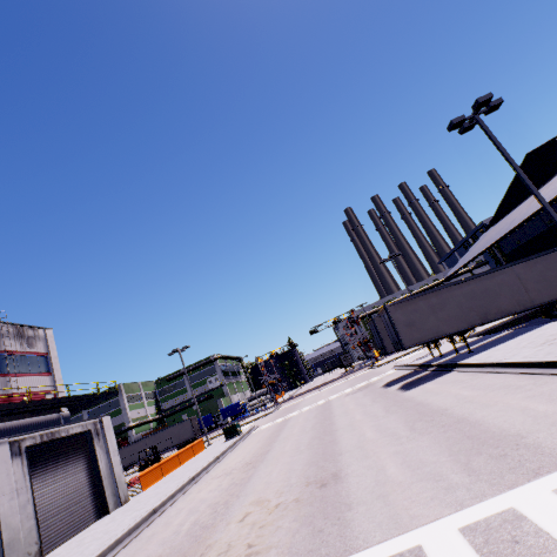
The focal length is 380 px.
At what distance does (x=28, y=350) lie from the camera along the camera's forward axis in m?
30.1

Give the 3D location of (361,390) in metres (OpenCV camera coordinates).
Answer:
(6.40, 8.75, 31.18)

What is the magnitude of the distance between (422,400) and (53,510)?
56.2 feet

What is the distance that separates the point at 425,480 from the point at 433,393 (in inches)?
383

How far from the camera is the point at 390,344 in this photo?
2803 cm

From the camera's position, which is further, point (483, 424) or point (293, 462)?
point (293, 462)

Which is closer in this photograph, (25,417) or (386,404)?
(386,404)

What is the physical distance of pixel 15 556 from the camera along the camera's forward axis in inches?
560

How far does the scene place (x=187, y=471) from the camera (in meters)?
24.4

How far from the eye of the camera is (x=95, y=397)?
31266 mm

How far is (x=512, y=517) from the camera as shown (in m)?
5.59

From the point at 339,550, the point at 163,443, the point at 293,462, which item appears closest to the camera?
the point at 339,550

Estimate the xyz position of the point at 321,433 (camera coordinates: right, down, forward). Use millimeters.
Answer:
(1982, 7423, 19148)

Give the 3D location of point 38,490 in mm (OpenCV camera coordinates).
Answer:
(-10811, 9432, 16862)

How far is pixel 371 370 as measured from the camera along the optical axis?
50937mm

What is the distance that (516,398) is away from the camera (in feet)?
36.1

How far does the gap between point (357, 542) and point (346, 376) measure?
5823cm

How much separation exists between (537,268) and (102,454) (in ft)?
89.9

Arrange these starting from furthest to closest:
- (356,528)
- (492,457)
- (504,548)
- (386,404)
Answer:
1. (386,404)
2. (492,457)
3. (356,528)
4. (504,548)

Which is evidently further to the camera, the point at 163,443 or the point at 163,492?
the point at 163,443

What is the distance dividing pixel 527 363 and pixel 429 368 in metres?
12.4

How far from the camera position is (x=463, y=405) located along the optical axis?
12675mm

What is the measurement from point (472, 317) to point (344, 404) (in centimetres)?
988
